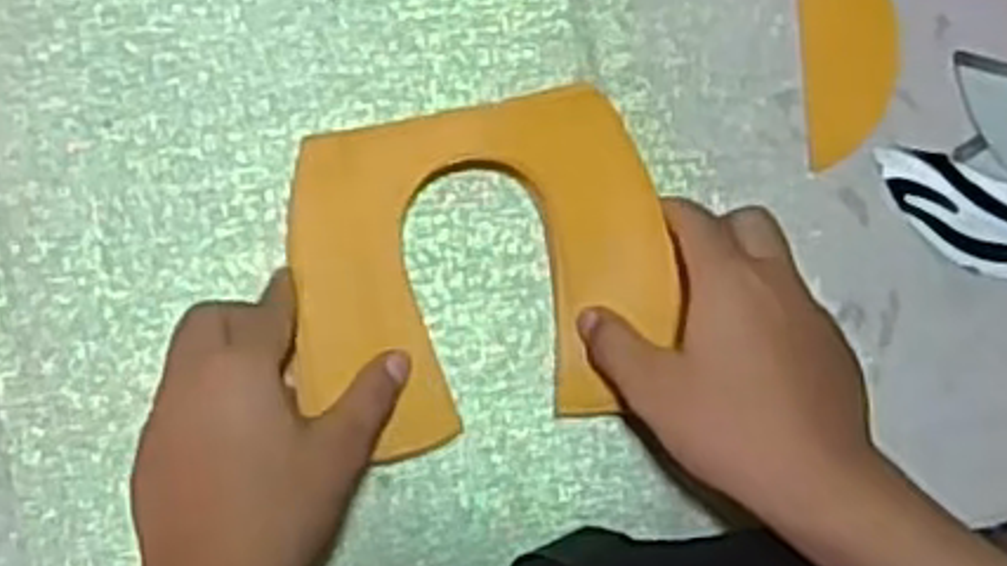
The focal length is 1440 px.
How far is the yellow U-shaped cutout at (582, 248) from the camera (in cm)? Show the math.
Endpoints: (288, 273), (678, 273)
True size: about 14.9 cm
Size in the image = 678 - 288 = 390 px
Distance = focal length * true size / size in the image = 1440 * 14.9 / 390 = 55.0 cm
